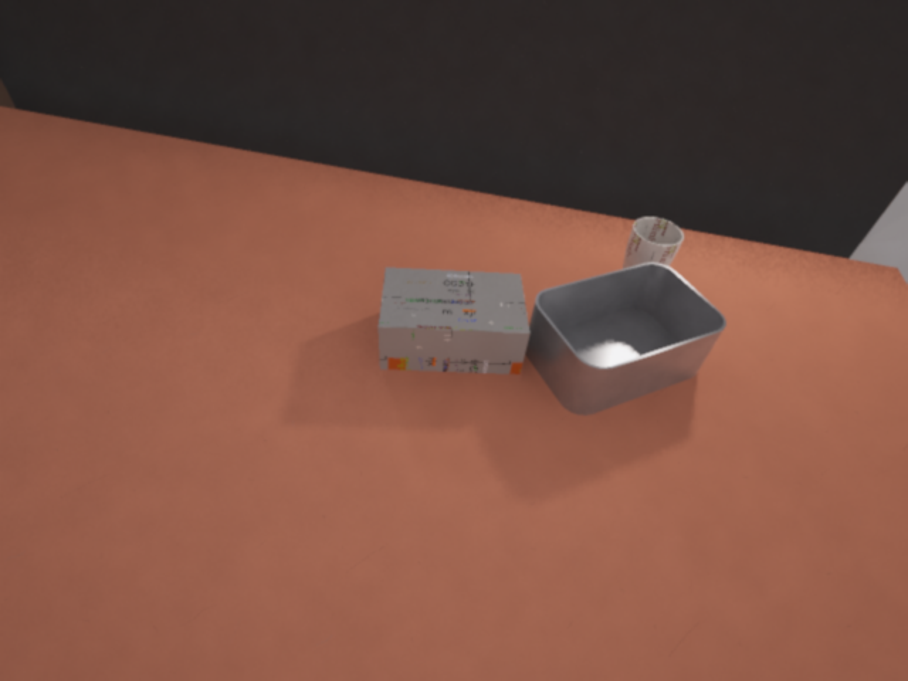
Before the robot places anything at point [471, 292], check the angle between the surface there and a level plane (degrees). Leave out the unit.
0
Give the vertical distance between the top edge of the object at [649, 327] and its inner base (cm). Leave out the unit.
7.9
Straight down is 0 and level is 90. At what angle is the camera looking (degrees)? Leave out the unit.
44
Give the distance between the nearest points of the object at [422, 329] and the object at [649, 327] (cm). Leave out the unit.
0.9
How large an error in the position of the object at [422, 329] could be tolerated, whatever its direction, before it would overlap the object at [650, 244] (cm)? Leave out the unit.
17.6
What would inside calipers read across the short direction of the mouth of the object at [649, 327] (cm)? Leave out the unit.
12.8
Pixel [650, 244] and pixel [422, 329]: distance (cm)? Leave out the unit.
33.6
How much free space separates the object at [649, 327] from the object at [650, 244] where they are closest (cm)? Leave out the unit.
2.4
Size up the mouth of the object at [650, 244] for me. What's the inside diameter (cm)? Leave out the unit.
6.3
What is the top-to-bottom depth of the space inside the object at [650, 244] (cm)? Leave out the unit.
8.7
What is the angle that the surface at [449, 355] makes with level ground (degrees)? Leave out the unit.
90
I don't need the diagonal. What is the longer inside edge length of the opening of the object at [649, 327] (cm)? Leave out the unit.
19.9
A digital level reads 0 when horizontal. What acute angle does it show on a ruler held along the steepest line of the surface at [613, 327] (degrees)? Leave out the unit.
0
